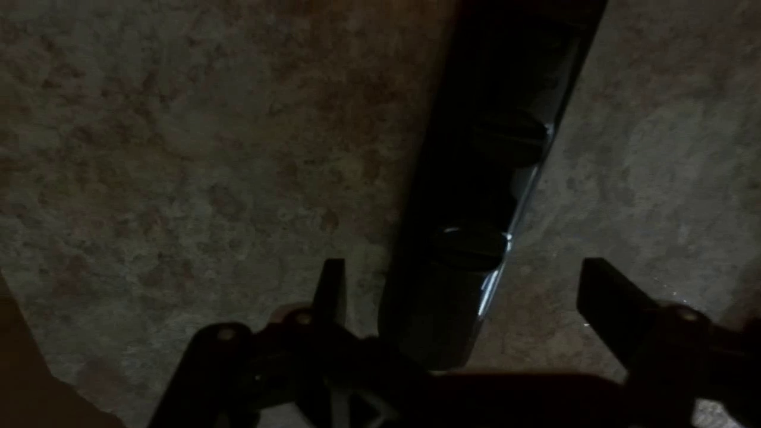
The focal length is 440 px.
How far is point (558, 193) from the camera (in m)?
0.196
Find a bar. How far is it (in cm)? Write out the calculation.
Position in the image: (470, 184)
Edge pixels: (422, 148), (531, 190)
Span in pixels = √((531 − 422)² + (190 − 148)²) = 117 px
True span ≈ 4.4 cm
Depth = focal length × true span ÷ span in pixels = 440 × 4.4 ÷ 117 = 16.5 cm
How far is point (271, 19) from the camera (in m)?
0.148
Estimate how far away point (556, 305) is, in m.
0.225
